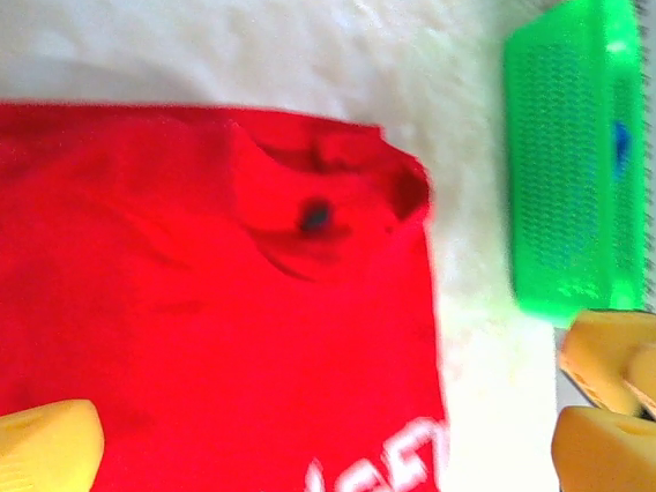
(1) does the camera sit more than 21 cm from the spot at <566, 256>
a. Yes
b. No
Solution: a.
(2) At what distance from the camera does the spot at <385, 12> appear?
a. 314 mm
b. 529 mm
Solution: a.
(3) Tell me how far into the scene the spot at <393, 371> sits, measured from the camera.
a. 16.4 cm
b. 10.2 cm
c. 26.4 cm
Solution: c.
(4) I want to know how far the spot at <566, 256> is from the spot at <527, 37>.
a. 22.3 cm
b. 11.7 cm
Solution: a.
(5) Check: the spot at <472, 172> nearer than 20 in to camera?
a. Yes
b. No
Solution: a.
